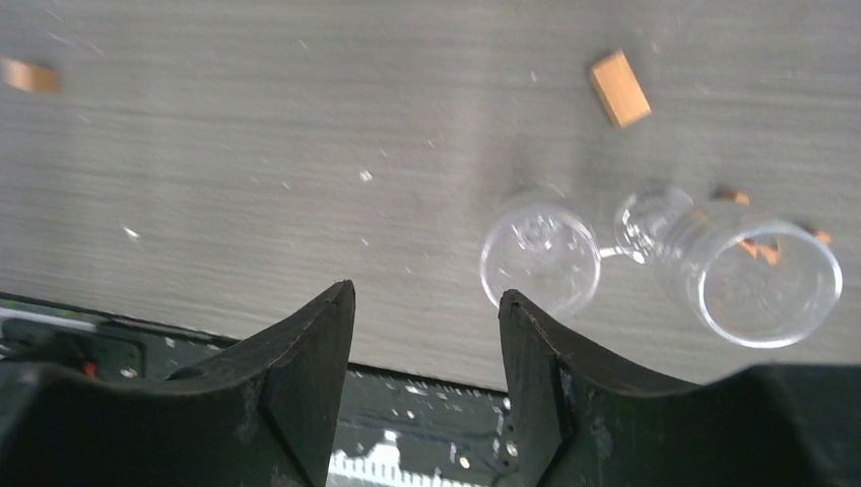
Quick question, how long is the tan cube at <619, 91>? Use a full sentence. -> The object referred to as the tan cube at <619, 91> is roughly 0.053 m long.
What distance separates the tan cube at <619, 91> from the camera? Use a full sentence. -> The camera is separated from the tan cube at <619, 91> by 0.332 m.
